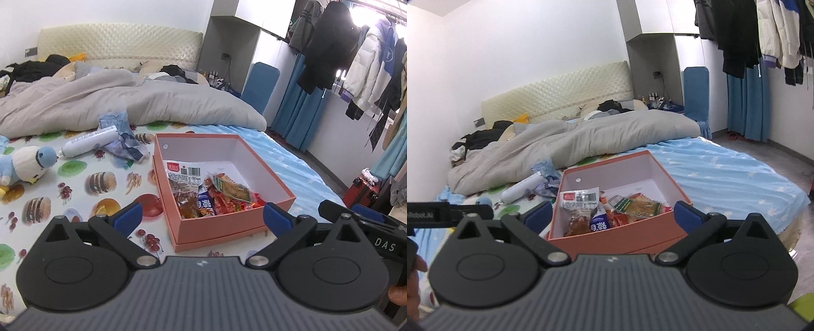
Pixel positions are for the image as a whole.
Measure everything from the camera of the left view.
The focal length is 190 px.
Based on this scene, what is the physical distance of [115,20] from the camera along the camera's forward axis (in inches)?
55.80

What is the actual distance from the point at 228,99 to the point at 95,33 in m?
1.545

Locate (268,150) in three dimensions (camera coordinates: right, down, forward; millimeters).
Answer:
(321, -47, 905)

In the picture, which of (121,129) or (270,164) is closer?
(121,129)

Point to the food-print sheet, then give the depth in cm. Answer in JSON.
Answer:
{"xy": [76, 188], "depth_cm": 46.6}

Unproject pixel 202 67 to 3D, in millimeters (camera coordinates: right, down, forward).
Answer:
(-15, -1106, 2096)

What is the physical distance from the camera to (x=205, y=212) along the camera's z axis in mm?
473

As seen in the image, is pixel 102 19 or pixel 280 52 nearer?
pixel 102 19

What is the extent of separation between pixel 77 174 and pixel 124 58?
1631 mm

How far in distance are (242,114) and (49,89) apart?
1.113m

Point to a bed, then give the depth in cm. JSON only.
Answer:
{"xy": [292, 163], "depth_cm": 86.6}

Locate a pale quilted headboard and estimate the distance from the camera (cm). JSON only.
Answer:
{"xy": [119, 41], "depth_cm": 152.0}

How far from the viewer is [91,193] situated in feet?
1.541

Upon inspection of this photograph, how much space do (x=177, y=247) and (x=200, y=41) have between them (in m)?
2.157

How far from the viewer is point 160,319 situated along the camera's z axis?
0.114 ft

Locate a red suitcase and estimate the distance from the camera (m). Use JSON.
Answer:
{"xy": [360, 191], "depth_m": 1.215}

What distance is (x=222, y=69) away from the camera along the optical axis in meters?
2.174

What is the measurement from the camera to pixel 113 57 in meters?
1.586

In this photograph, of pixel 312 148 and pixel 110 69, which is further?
pixel 312 148

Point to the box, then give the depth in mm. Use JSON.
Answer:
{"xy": [218, 227], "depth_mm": 384}

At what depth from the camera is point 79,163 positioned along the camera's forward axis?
550 millimetres

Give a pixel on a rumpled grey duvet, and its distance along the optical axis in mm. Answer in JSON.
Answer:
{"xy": [127, 104], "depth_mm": 759}

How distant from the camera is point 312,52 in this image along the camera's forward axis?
3.559 ft
